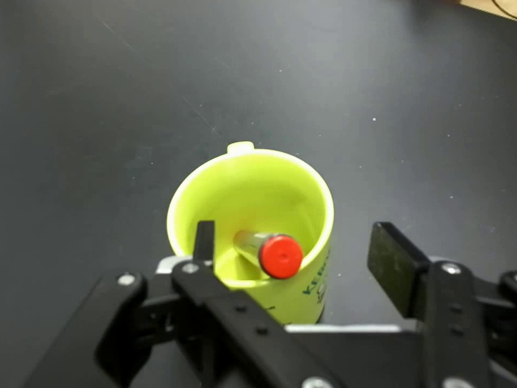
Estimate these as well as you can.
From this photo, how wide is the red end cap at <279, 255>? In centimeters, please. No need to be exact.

2 centimeters

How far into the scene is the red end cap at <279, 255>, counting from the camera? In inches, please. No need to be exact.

7 inches

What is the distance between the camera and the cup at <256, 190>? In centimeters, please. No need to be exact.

25 centimeters

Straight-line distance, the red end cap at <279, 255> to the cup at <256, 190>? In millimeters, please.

82 millimeters

